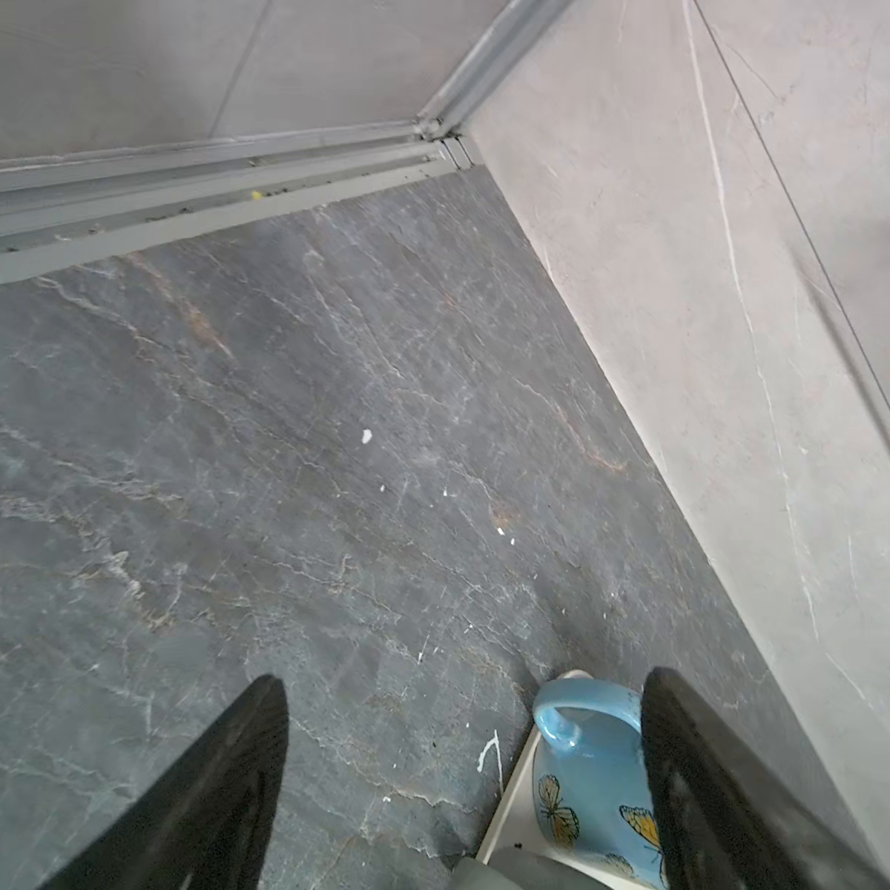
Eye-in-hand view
### Tell me: which way should the gripper move sideways to line up with the handle near (584,693), left or right?
right

### Judging by the photo, are the gripper fingertips left of the blue butterfly mug near (589,767) or right of it?
left

### To avoid the blue butterfly mug near (589,767), does the gripper need to move down or up in the image?
up

